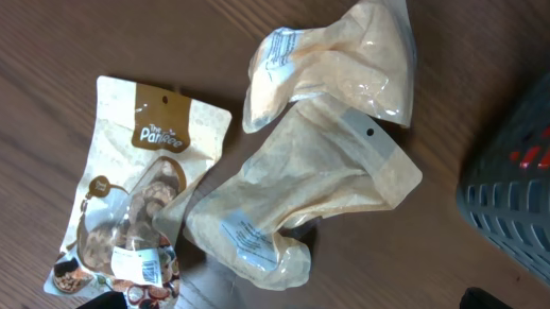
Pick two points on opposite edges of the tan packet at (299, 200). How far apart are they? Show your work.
Actual size ≈ 20.3 cm
Endpoints: (232, 268), (376, 124)
Apparent size = sqrt((376 - 232)^2 + (268 - 124)^2) = 204 px
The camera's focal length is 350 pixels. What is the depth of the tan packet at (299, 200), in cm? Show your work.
Depth = focal length * actual size / apparent size = 350 * 20.3 / 204 = 34.8 cm
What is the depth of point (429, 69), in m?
0.378
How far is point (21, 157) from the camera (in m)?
0.368
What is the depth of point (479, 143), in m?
0.380
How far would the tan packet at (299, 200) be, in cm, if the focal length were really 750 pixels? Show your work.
Depth = focal length * actual size / apparent size = 750 * 20.3 / 204 = 74.6 cm
